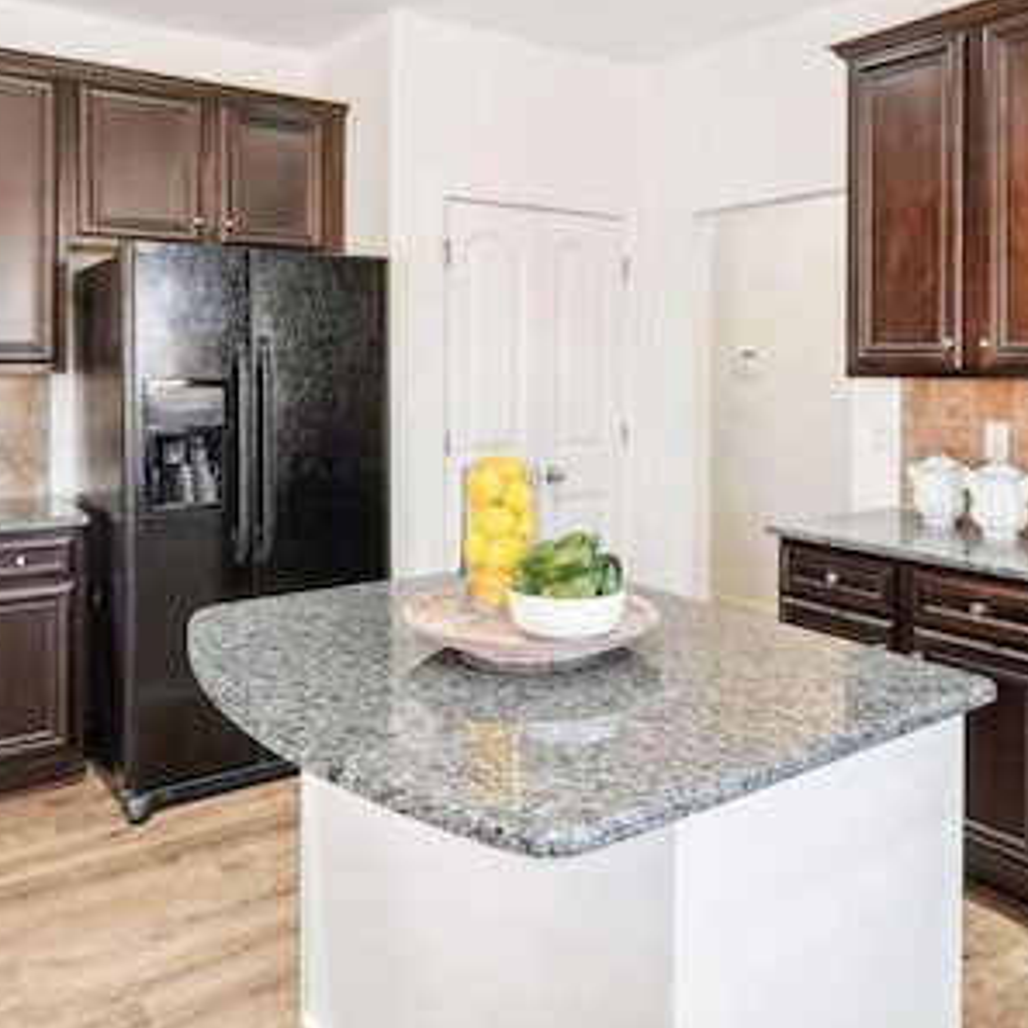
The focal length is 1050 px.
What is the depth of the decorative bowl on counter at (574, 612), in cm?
159.1
